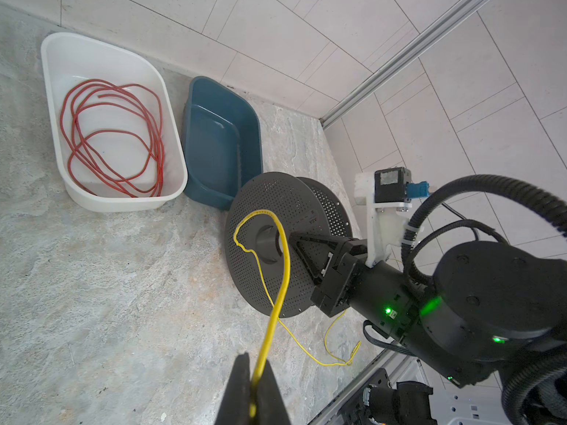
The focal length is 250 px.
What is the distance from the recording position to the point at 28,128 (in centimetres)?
28.8

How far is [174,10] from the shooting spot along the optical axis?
0.454 m

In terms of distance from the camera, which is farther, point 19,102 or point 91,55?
point 91,55

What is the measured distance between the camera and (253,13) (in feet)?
1.724

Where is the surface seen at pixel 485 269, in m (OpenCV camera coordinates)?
(0.125, 0.034, 0.174)

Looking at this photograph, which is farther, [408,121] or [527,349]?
[408,121]

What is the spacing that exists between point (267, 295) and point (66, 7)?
555mm

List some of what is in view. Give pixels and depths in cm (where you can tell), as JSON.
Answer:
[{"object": "yellow cable", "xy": [268, 331]}, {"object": "table", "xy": [59, 296], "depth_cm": 25.2}]

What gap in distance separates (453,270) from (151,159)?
1.385ft

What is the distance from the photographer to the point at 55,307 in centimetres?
24.6

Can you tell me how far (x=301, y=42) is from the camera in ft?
2.091

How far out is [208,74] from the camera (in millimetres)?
604

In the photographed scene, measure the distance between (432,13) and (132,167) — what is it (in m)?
0.814

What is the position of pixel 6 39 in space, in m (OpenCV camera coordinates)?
(-0.397, -0.235, 0.308)

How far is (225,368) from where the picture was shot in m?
0.368

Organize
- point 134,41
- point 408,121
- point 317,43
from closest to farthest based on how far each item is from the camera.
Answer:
point 134,41
point 317,43
point 408,121

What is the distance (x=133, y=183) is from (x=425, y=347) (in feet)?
1.351

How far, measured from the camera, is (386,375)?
0.628m
